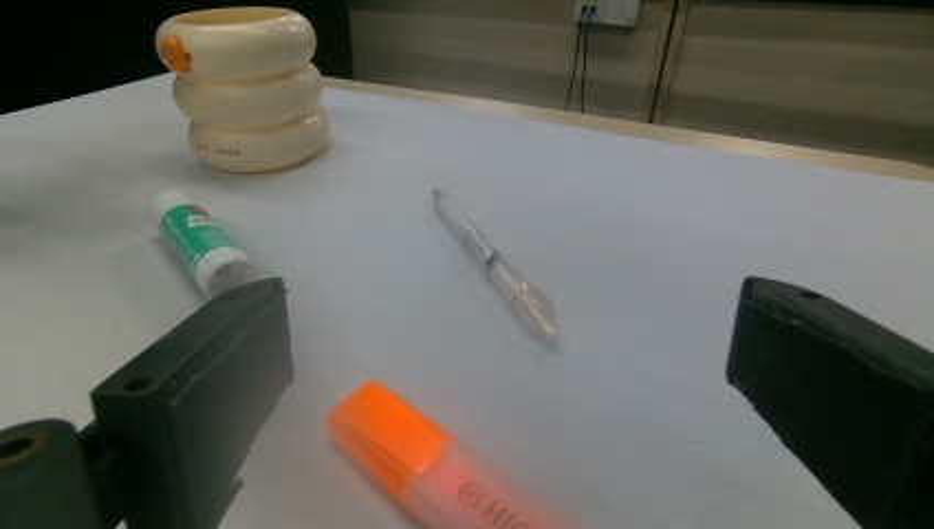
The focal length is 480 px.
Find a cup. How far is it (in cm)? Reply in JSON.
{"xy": [243, 89], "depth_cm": 31.0}
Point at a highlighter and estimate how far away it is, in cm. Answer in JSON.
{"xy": [441, 463], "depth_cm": 14.3}
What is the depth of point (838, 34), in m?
1.17
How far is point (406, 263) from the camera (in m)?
0.25
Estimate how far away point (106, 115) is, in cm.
46.2
